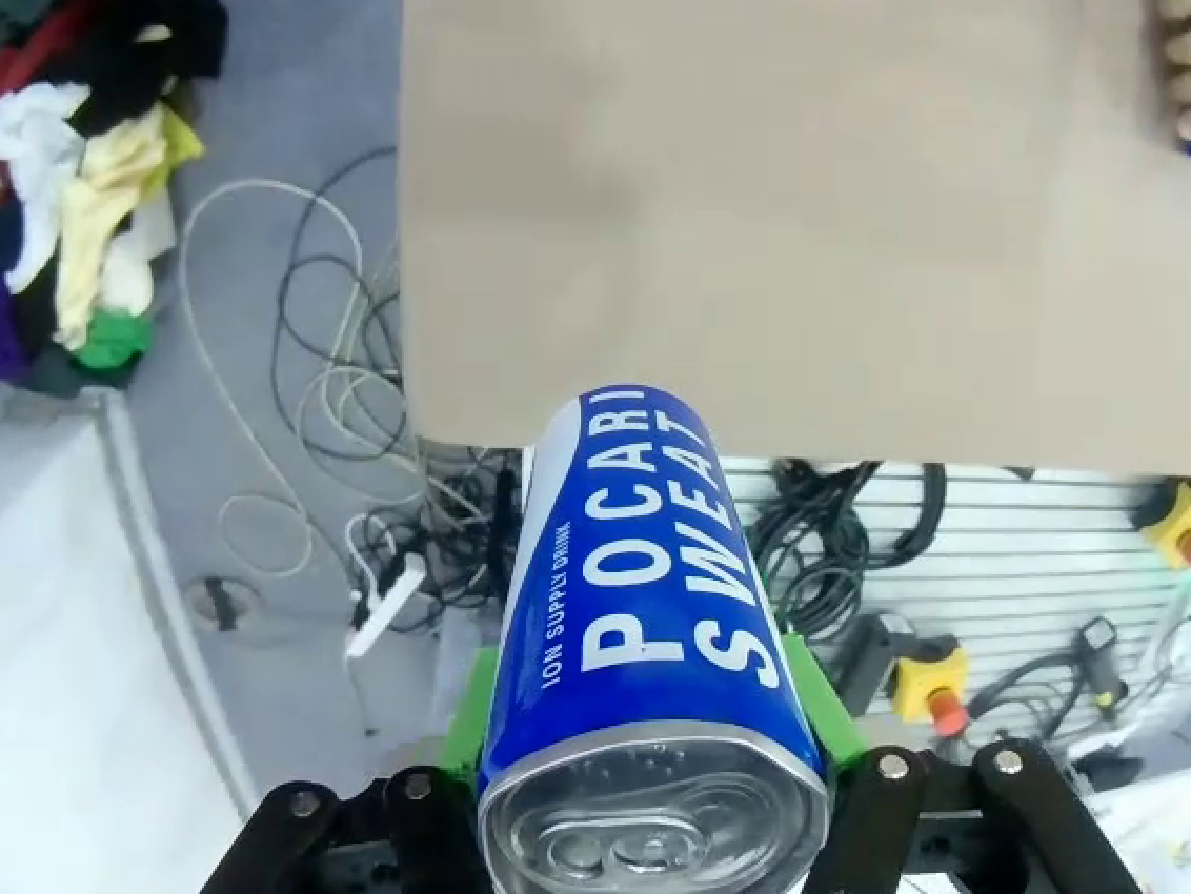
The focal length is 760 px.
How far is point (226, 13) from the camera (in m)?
1.007
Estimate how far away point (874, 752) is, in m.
0.103
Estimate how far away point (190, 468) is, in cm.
149.3
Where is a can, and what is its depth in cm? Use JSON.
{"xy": [653, 800], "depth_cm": 9.7}
